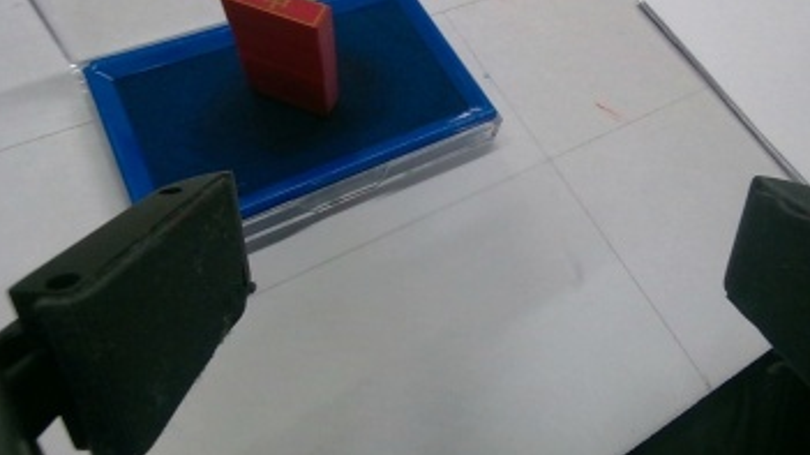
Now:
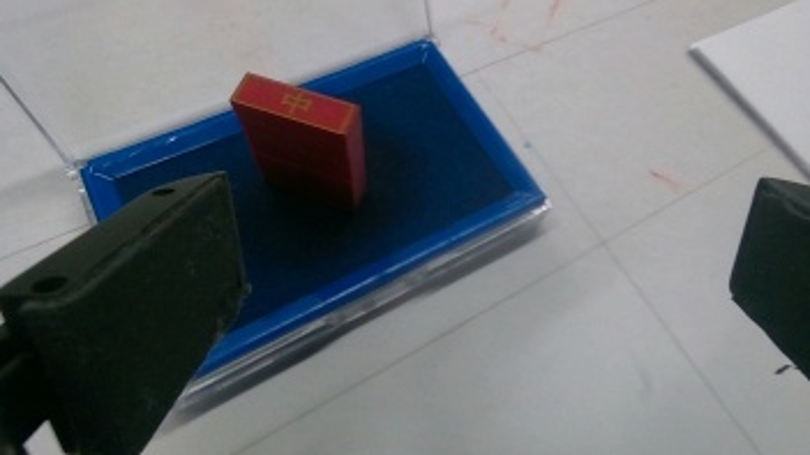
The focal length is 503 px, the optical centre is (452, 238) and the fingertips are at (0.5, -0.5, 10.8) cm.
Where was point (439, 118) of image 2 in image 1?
[406, 44]
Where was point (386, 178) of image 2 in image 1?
[357, 92]
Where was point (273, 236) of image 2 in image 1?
[253, 133]
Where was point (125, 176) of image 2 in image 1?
[126, 77]
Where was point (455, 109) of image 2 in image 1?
[421, 37]
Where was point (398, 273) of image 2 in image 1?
[361, 168]
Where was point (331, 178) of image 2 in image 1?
[305, 78]
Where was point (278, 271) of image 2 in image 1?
[256, 159]
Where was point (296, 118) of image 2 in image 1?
[276, 12]
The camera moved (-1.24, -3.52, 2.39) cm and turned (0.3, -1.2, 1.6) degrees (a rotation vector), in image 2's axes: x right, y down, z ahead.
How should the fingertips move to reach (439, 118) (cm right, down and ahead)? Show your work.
Match in image 1: (406, 44)
Lens distortion: small
Without the rotation = (406, 44) rotated by (-0.3, 1.2, -1.6) degrees = (411, 49)
Disparity in y = 49 − 118 = -69 px
Pixels from centre = 49 − 238 = -189 px
Depth = (focal length × move down − pixels from centre × move ahead) ÷ disparity = (503 × (-3.52) − (-189) × 2.39) ÷ (-69) = (-1770.56 − (-451.71)) ÷ (-69) = -1318.85 ÷ (-69) = 19.1 cm
Right of the camera = (x − centre x) × depth ÷ focal length = (439 − 452) × 19.1 ÷ 503 = -0.5 cm
Down from the camera = (y − centre y) × depth ÷ focal length = (118 − 238) × 19.1 ÷ 503 = -4.6 cm
Offset = (right, down, depth) − fingertips = (-0.5, -4.6, 19.1) − (0.5, -0.5, 10.8) = (-1.0, -4.1, 8.3) cm
Between the fingers? no
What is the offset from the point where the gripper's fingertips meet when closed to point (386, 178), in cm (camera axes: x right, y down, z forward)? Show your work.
Match in image 1: (357, 92)
Lens distortion: small
Without the rotation = (357, 92) rotated by (-0.3, 1.2, -1.6) degrees = (364, 98)
Disparity in y = 98 − 178 = -80 px
Pixels from centre = 98 − 238 = -140 px
Depth = (focal length × move down − pixels from centre × move ahead) ÷ disparity = (503 × (-3.52) − (-140) × 2.39) ÷ (-80) = (-1770.56 − (-334.6)) ÷ (-80) = -1435.96 ÷ (-80) = 17.9 cm
Right of the camera = (x − centre x) × depth ÷ focal length = (386 − 452) × 17.9 ÷ 503 = -2.3 cm
Down from the camera = (y − centre y) × depth ÷ focal length = (178 − 238) × 17.9 ÷ 503 = -2.1 cm
Offset = (right, down, depth) − fingertips = (-2.3, -2.1, 17.9) − (0.5, -0.5, 10.8) = (-2.8, -1.6, 7.1) cm
Between the fingers? no
